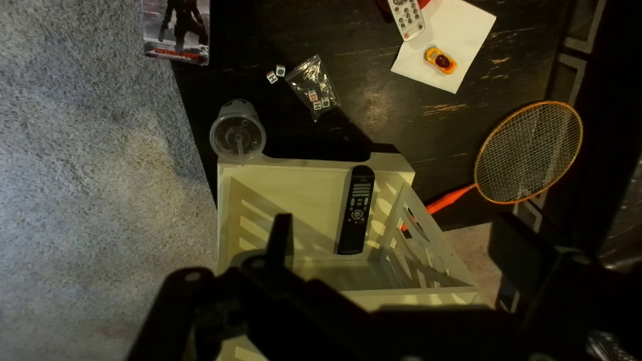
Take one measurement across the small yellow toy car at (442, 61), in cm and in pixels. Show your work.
Actual span ≈ 7.1 cm
Edge pixels: (426, 50), (453, 69)
Span in pixels = √((453 - 426)² + (69 - 50)²) = 33 px
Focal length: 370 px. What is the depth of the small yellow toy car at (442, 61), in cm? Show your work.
Depth = focal length · actual span / span in pixels = 370 · 7.1 / 33 = 79.6 cm
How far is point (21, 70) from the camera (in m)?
1.323
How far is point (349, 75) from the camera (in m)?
0.750
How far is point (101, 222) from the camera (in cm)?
172.3
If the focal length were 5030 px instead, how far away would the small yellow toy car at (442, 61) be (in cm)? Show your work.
Depth = focal length · actual span / span in pixels = 5030 · 7.1 / 33 = 1082.2 cm
